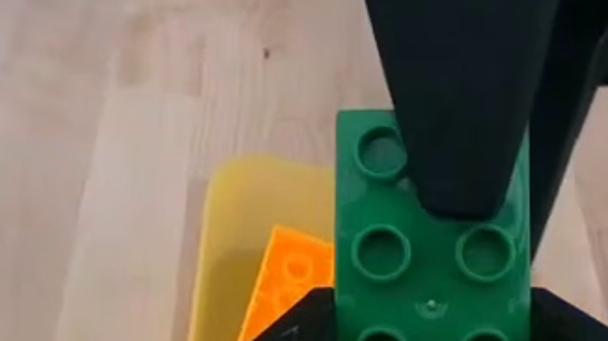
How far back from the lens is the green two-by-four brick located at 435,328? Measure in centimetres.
Approximately 9.1 cm.

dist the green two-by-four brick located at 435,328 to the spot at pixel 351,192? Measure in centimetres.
Approximately 2.5 cm.

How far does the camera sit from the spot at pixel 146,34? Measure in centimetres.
Approximately 34.4 cm.

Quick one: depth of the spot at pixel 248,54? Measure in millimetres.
Approximately 355 mm.

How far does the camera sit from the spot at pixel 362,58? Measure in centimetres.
Approximately 37.5 cm.

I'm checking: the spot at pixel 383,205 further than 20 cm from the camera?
No.

